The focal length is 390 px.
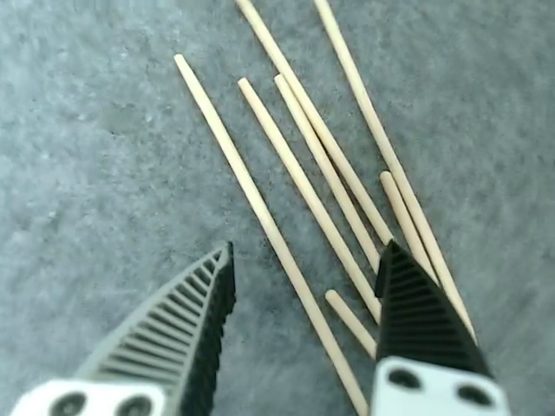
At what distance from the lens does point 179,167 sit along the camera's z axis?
15.2cm

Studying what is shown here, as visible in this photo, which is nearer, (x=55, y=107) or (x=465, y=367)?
(x=465, y=367)

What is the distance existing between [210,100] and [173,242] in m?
0.057

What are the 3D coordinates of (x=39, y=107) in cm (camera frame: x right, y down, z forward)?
(-8.3, -3.5, 14.3)

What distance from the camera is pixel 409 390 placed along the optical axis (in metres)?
0.074

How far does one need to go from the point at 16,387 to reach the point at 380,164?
16.7cm

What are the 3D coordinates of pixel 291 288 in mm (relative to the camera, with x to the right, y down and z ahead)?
(9, 34, 163)

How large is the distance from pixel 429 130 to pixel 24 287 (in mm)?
173

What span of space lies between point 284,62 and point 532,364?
0.596ft

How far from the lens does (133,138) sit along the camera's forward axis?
149 mm

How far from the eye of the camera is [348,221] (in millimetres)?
165

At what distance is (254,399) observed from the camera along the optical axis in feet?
0.536

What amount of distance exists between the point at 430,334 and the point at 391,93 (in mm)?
112

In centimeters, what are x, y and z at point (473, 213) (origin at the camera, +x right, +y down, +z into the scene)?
(9.1, 0.3, 17.8)

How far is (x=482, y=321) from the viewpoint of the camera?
0.182m

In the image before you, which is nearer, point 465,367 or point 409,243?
point 465,367

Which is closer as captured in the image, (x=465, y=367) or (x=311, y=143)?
(x=465, y=367)

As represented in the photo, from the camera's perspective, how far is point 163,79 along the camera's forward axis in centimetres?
15.0

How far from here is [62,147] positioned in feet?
0.475

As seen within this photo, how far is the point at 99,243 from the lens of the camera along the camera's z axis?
0.489ft

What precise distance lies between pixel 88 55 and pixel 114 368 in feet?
0.376
